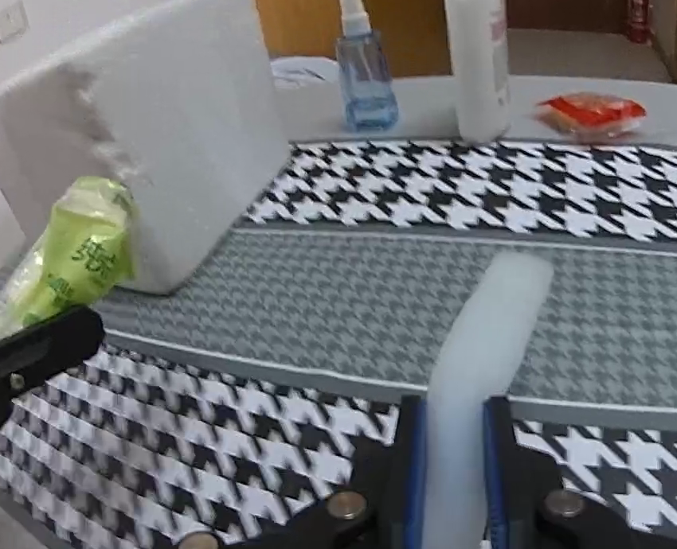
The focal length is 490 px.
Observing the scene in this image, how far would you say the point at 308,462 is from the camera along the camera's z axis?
7.52 inches

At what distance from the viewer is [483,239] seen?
26.9 cm

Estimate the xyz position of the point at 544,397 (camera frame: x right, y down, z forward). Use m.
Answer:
(0.083, 0.051, 0.183)

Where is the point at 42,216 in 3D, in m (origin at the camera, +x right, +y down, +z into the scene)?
(-0.222, -0.042, 0.311)

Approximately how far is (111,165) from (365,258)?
156 mm

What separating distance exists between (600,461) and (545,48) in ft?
10.899

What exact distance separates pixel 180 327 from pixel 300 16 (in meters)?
1.383

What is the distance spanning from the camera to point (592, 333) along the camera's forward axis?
7.83 inches

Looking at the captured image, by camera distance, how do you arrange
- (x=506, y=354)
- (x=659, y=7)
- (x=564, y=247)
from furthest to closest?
(x=659, y=7) → (x=564, y=247) → (x=506, y=354)

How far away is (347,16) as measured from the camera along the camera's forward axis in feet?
1.193

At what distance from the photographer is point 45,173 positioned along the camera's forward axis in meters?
0.272

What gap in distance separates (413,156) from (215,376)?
22.3 cm

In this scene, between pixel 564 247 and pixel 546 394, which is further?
pixel 564 247

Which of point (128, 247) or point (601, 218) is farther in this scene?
point (601, 218)

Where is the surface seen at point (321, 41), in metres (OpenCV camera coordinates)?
(-0.084, -0.725, 1.418)

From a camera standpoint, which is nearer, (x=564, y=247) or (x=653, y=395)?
(x=653, y=395)

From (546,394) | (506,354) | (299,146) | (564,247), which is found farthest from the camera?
(299,146)

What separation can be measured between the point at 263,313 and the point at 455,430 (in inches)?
6.71

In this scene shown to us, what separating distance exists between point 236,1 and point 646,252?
0.314 m

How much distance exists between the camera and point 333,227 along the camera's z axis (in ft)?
1.038

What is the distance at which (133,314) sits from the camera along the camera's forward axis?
0.302 meters

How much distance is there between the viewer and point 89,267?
0.151 meters

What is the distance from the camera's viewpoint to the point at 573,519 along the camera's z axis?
64 mm
